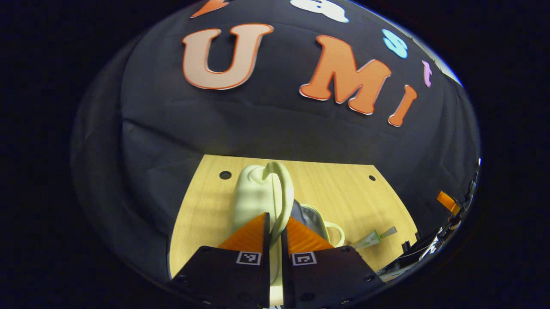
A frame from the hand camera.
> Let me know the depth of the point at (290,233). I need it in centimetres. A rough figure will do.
10 centimetres
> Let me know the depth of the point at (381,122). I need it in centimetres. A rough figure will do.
43 centimetres
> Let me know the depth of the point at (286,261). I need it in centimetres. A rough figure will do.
6 centimetres
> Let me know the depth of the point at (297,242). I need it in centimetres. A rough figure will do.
8 centimetres
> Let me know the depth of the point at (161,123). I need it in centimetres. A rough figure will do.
40 centimetres
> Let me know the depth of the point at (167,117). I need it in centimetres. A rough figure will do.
40 centimetres
